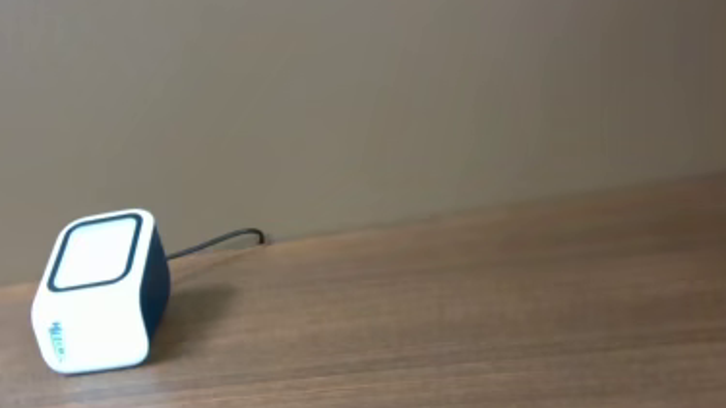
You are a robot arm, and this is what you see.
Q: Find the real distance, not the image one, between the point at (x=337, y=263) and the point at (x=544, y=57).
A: My estimate is 10.0 in.
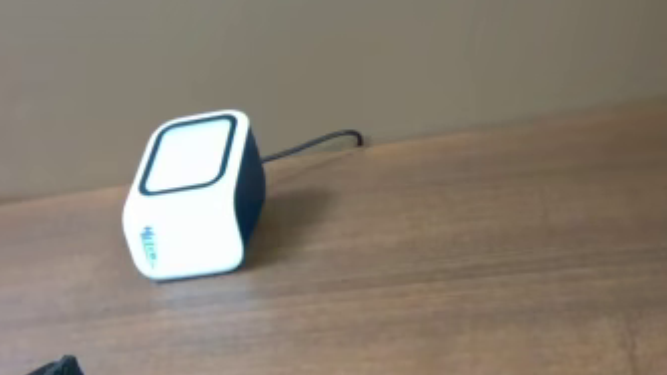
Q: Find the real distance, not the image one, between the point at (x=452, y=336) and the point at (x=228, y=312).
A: My estimate is 6.3 in.
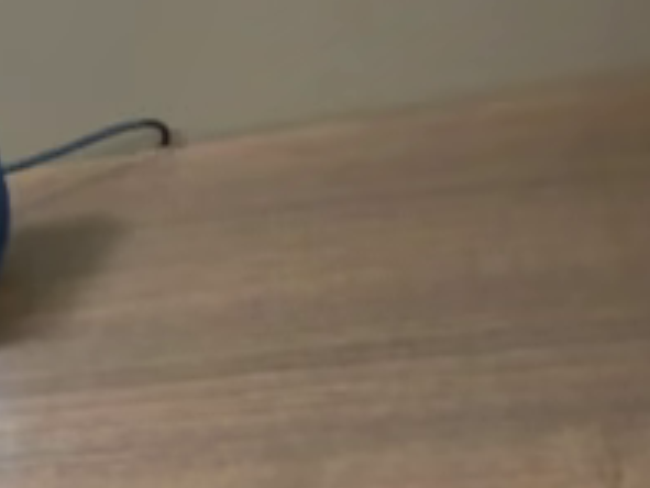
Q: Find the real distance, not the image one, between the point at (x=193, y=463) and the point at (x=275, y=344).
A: My estimate is 2.8 in.
